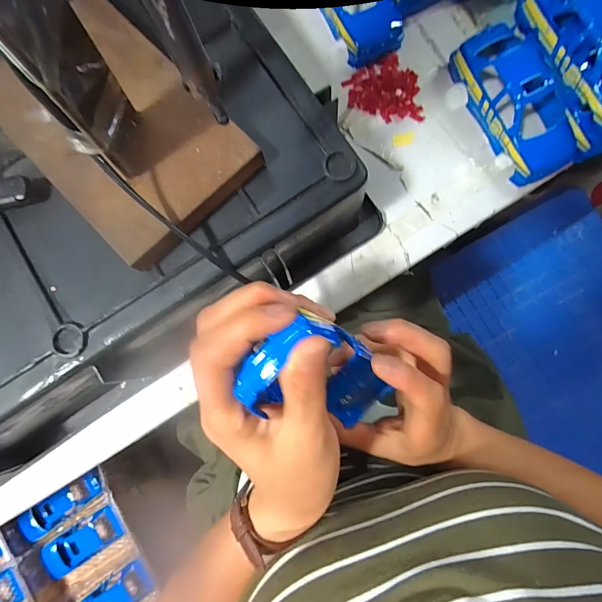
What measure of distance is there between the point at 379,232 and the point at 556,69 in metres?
0.18

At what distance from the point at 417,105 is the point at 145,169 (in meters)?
0.24

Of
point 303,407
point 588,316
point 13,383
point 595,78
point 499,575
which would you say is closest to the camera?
point 303,407

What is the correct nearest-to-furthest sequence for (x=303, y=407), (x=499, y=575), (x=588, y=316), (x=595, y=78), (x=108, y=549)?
(x=303, y=407)
(x=499, y=575)
(x=595, y=78)
(x=108, y=549)
(x=588, y=316)

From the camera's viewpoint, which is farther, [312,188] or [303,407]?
[312,188]

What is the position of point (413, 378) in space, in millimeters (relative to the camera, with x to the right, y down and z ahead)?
(60, 41, 191)

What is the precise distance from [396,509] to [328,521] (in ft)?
0.15

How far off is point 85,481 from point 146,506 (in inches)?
3.59

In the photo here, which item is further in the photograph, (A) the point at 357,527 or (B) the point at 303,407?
(A) the point at 357,527

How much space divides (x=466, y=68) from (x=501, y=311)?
22.77 inches

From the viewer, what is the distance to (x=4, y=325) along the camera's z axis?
0.22 m

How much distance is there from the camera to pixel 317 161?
222 mm

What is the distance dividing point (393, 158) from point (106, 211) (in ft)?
0.77

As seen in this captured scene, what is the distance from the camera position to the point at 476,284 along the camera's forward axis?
2.503 feet

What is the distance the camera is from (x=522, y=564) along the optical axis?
186mm

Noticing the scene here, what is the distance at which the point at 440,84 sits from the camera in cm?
32.2

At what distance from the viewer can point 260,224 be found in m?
0.22

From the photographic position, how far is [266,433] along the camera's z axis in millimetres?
167

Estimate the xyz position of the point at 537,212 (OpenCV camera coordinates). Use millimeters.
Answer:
(495, -186, 754)

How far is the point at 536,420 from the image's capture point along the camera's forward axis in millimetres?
738

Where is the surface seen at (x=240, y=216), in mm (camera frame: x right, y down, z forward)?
(-37, -52, 222)

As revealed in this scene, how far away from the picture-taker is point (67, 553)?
1.576ft

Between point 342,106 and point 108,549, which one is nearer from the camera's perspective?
point 342,106
